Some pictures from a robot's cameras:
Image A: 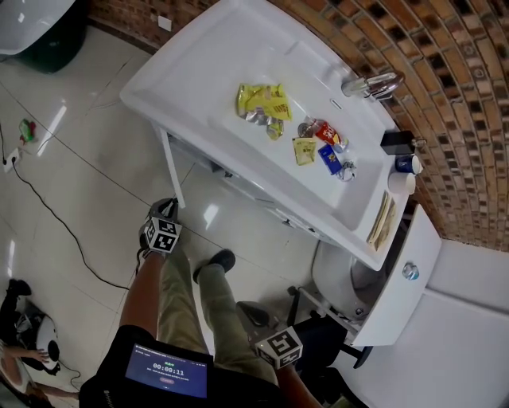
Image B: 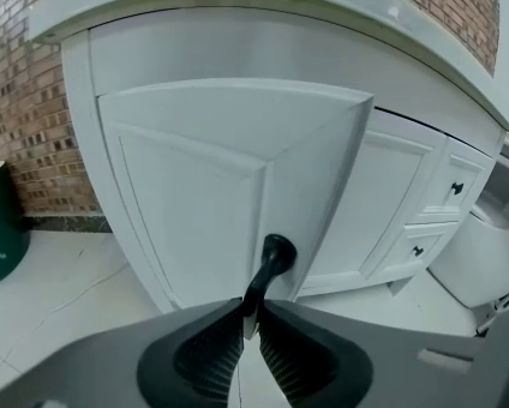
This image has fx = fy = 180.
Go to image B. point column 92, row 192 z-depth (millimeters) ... 737
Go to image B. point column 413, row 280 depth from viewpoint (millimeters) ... 673
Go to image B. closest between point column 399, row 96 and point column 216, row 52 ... point column 216, row 52
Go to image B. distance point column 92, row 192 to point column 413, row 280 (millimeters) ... 1661
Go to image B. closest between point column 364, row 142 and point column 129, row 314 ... point column 364, row 142
